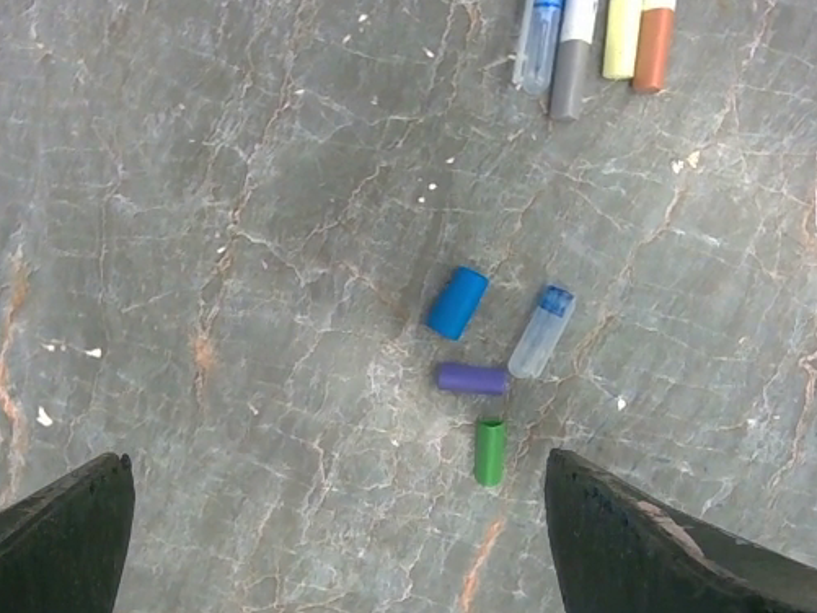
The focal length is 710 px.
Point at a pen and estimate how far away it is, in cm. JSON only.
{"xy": [586, 15], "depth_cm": 28.3}
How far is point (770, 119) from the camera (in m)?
0.290
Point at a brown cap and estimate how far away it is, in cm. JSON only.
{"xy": [658, 20], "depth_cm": 28.0}
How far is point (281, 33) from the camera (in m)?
0.308
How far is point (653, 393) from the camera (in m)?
0.323
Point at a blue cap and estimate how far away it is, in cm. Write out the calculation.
Location: (457, 305)
Edge pixels: (439, 333), (475, 271)
Size in the image = sqrt((475 - 439)**2 + (333 - 271)**2) = 72 px
True size ~ 3.1 cm
Depth = focal length * true size / size in the image = 710 * 3.1 / 72 = 30.6 cm
